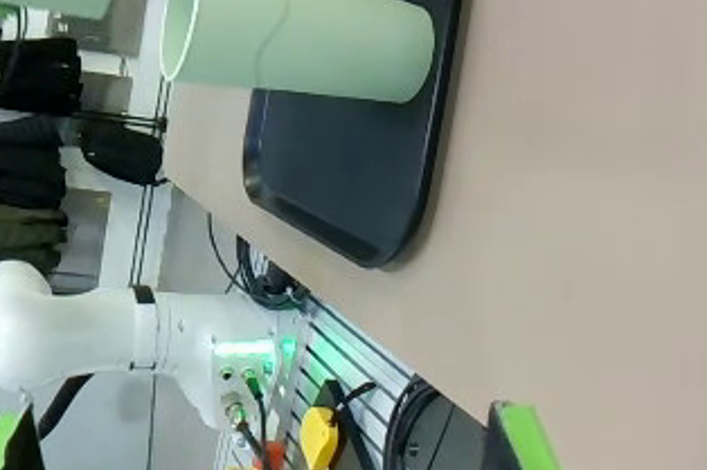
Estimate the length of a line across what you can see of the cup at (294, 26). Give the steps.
True span ≈ 17.1 cm
Edges: (168, 8), (433, 46)
Apparent span = √((433 − 168)² + (46 − 8)²) = 268 px
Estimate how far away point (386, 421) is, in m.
0.79
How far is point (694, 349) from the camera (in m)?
0.29
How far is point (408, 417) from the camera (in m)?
0.72
